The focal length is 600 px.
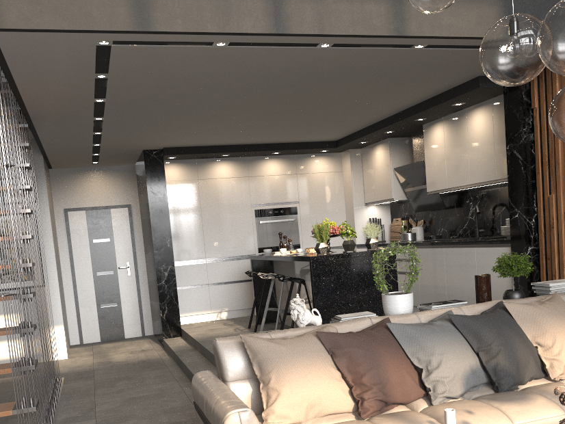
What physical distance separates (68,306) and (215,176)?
2984 mm

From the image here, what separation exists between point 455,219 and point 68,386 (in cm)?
494

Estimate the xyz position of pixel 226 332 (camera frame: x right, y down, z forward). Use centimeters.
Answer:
(-70, 149, 727)

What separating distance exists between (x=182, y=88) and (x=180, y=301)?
4000 millimetres

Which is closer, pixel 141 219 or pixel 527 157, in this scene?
pixel 527 157

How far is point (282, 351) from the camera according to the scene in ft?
10.4

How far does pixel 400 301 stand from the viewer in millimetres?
3995

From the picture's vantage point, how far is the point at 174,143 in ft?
25.4

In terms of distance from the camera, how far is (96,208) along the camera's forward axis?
29.9 feet

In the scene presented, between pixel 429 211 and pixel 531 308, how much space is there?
4480 mm

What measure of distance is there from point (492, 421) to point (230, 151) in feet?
19.6

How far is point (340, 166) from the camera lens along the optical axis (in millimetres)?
9254

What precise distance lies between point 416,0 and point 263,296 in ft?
17.5

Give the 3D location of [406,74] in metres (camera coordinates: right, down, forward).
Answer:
(1.06, -1.16, 5.33)

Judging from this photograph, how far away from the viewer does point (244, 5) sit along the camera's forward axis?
394cm

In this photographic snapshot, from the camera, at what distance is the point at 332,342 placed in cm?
326

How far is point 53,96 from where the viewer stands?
500 centimetres

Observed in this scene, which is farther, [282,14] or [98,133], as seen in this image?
[98,133]

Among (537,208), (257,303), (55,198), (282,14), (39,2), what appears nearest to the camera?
(39,2)

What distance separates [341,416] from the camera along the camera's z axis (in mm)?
3070

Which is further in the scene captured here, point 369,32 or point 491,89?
point 491,89

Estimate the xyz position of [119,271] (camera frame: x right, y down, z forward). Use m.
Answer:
(-2.51, 0.91, 9.15)

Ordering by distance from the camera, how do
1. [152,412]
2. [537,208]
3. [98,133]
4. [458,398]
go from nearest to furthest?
[458,398] < [152,412] < [537,208] < [98,133]
